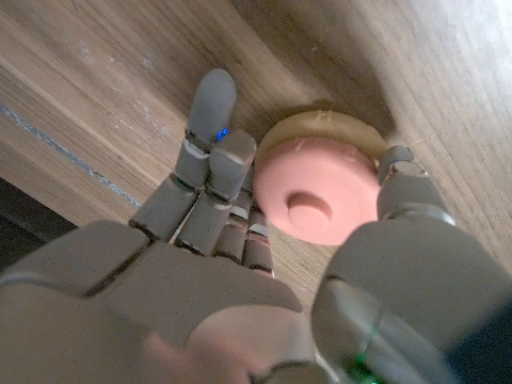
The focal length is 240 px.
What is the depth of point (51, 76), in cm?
20.0
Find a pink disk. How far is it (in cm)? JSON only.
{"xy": [318, 197], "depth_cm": 12.9}
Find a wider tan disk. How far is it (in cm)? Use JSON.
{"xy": [323, 126], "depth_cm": 12.2}
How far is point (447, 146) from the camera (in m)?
0.131
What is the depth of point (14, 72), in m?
0.213
